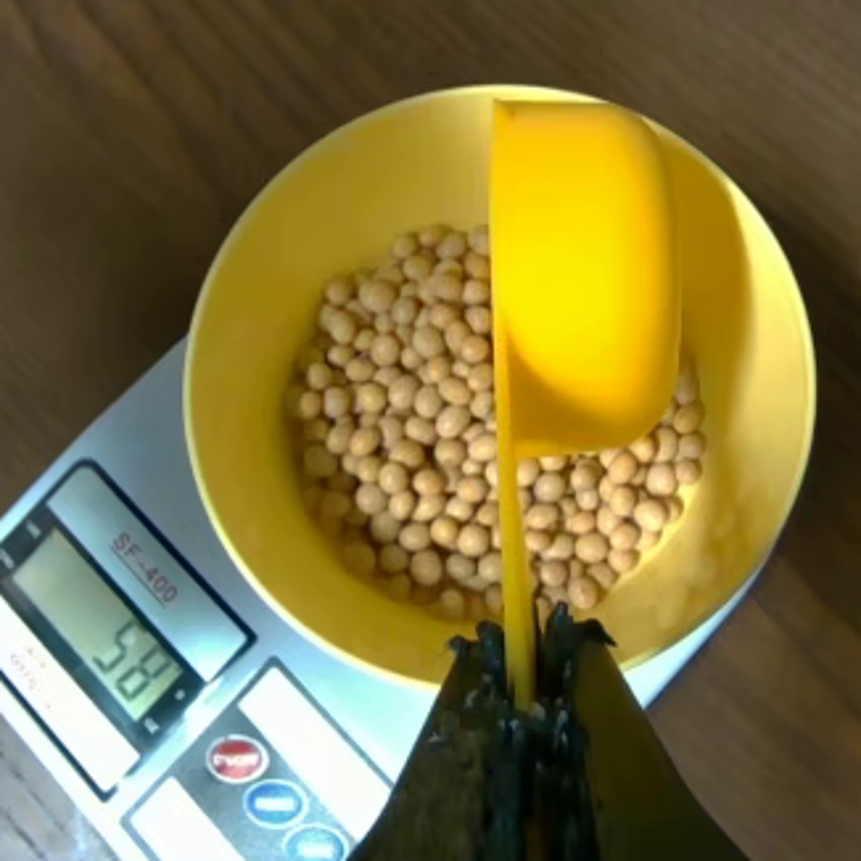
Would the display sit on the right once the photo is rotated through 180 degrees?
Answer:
yes
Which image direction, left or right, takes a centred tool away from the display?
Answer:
right
